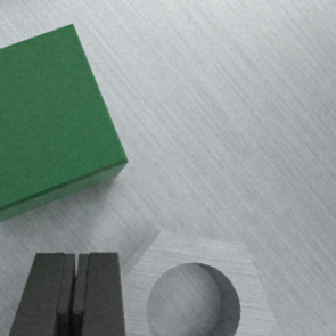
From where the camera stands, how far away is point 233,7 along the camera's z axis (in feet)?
0.63

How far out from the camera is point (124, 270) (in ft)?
0.55

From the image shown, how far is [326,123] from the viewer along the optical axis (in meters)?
0.19

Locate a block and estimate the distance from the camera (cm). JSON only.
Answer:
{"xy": [28, 123], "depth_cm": 14.2}

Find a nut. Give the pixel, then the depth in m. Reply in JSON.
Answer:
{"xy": [231, 325], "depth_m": 0.166}

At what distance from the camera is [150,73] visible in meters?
0.19

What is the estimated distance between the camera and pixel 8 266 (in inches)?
6.76

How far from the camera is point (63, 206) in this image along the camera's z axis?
0.18 metres
